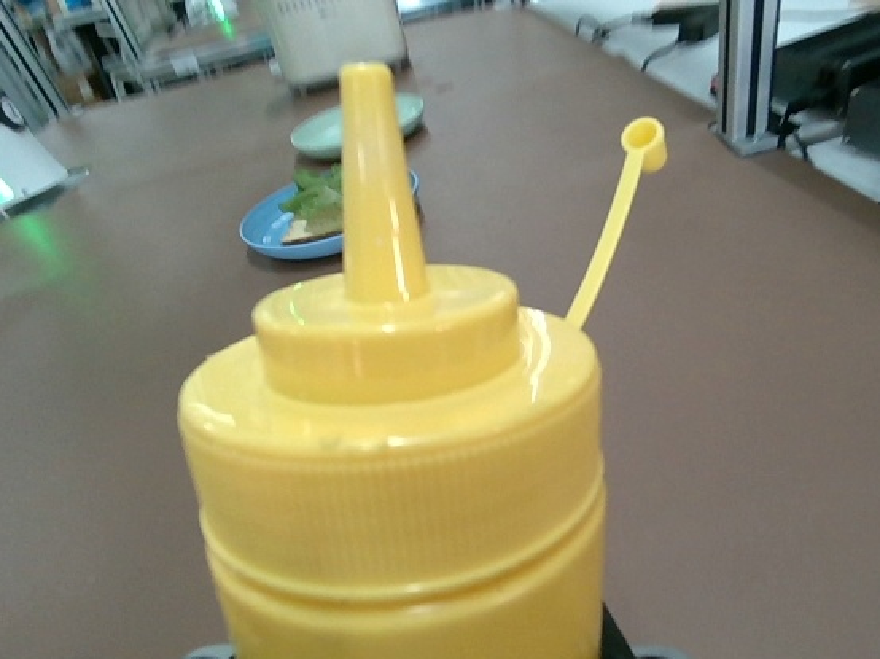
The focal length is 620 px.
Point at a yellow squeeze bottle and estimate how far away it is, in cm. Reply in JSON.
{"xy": [395, 457], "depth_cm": 6.7}
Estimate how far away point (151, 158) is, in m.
1.055
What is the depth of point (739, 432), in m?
0.347
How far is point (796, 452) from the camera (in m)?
0.328
